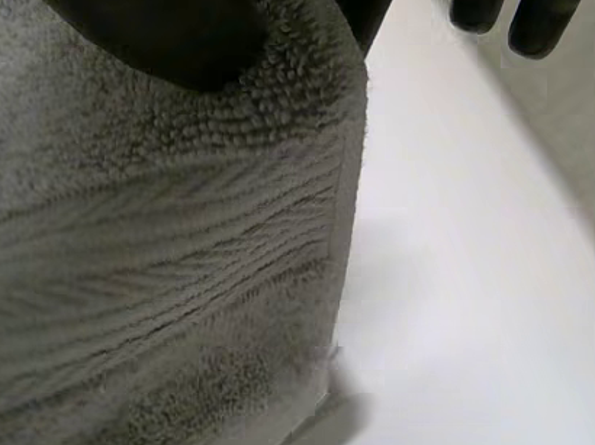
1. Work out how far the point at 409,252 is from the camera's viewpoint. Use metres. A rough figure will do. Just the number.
0.40
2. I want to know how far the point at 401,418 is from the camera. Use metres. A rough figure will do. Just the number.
0.35
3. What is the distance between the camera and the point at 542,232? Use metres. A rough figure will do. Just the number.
0.53
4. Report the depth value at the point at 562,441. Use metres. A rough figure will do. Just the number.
0.42
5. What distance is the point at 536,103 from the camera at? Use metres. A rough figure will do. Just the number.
0.61
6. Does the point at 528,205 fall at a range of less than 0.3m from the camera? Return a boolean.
False
